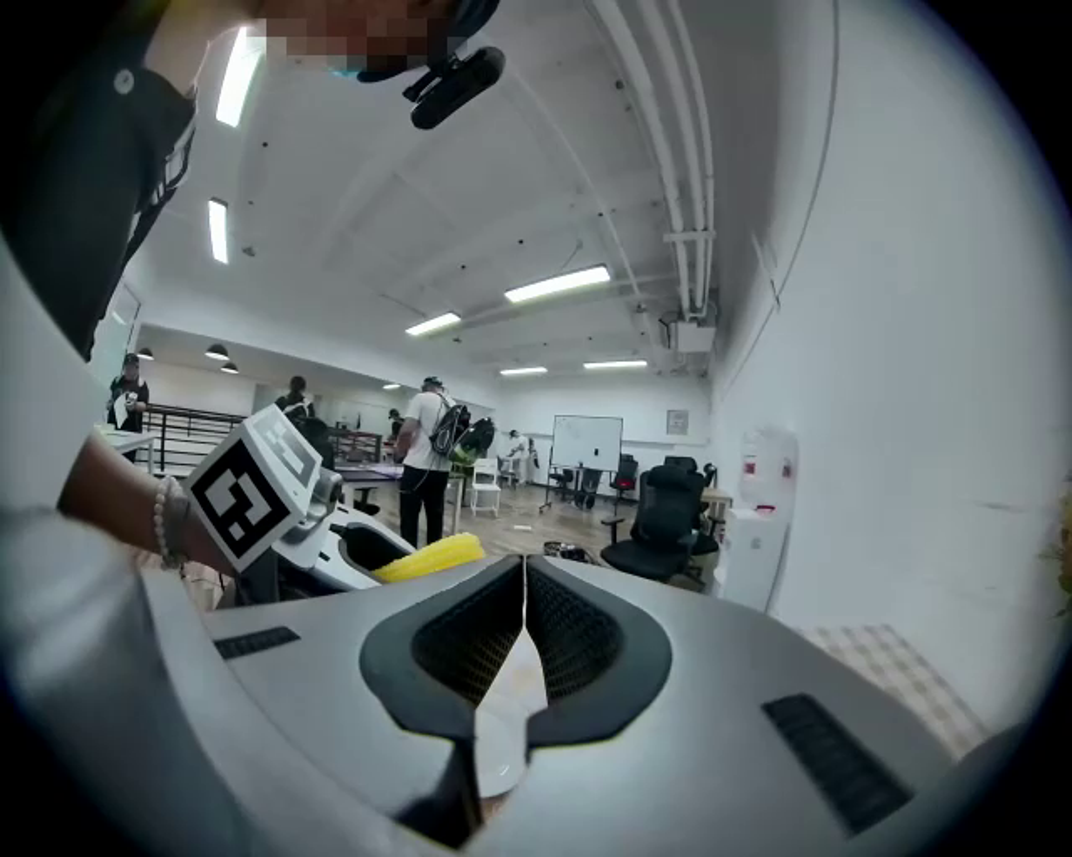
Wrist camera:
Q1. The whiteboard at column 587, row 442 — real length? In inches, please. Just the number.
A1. 45

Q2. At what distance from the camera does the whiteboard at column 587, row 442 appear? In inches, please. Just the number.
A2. 163

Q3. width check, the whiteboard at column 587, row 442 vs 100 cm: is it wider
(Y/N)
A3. N

